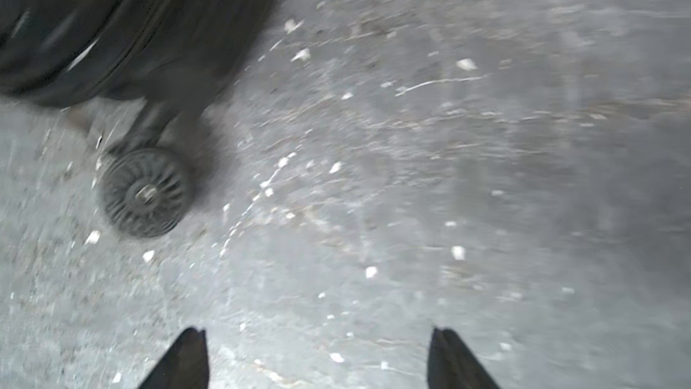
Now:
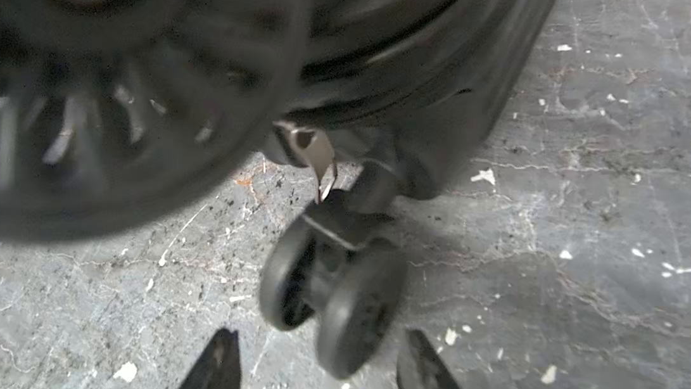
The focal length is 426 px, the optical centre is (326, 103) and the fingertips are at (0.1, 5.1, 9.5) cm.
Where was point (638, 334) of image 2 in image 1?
[382, 132]
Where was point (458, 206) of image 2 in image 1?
[285, 80]
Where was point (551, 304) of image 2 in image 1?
[337, 128]
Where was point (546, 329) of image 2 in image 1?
[334, 143]
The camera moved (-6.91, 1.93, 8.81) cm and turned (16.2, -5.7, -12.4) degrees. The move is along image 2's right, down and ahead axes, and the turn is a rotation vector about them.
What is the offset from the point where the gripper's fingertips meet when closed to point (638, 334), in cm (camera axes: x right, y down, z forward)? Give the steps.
In image 1: (382, 132)
Lens distortion: small
With the camera's turn undone = (382, 132) rotated by (-16.2, 5.7, 12.4) degrees = (409, 277)
Parallax in x = 409 - 638 = -229 px
Pixels from centre = 409 - 326 = 83 px
Depth = (focal length * move right - pixels from centre * move ahead) / parallax = (426 * (-6.91) - 83 * 8.81) / (-229) = (-2943.66 - 731.23) / (-229) = -3674.89 / (-229) = 16.0 cm
Right of the camera ≈ 11.8 cm
Down from the camera ≈ 8.1 cm
Offset = (right, down, depth) - fingertips = (11.8, 8.1, 16.0) - (0.1, 5.1, 9.5) = (11.7, 3.0, 6.5) cm
Would closing now pinch that exact spot? no
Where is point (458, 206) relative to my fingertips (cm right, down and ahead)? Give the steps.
In image 1: (285, 80)
Lens distortion: small
With the camera's turn undone = (285, 80) rotated by (-16.2, 5.7, 12.4) degrees = (320, 197)
Parallax in x = 320 - 458 = -138 px
Pixels from centre = 320 - 326 = -6 px
Depth = (focal length * move right - pixels from centre * move ahead) / parallax = (426 * (-6.91) - (-6) * 8.81) / (-138) = (-2943.66 - (-52.86)) / (-138) = -2890.8 / (-138) = 20.9 cm
Right of the camera ≈ 6.5 cm
Down from the camera ≈ 4.7 cm
Offset = (right, down, depth) - fingertips = (6.5, 4.7, 20.9) - (0.1, 5.1, 9.5) = (6.4, -0.4, 11.4) cm
Would closing now pinch that exact spot? no
